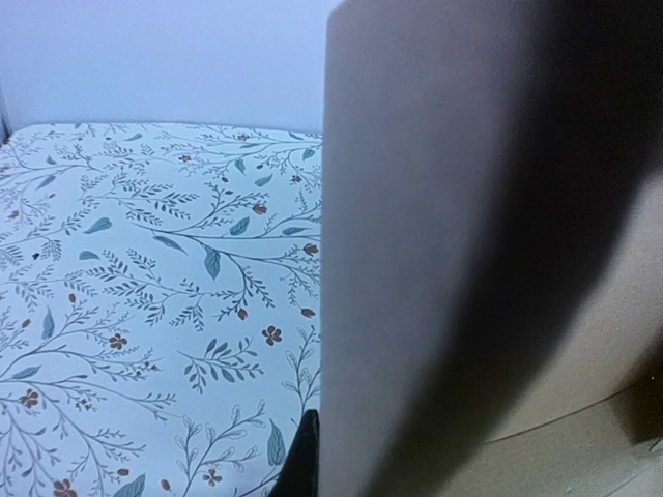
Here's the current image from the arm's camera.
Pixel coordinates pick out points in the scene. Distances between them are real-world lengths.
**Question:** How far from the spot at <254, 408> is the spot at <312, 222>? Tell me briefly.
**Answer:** Best guess: 20.8 cm.

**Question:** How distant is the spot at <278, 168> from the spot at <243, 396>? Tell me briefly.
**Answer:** ~28.4 cm

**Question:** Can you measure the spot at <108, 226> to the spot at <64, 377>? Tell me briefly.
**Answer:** Estimated: 16.1 cm.

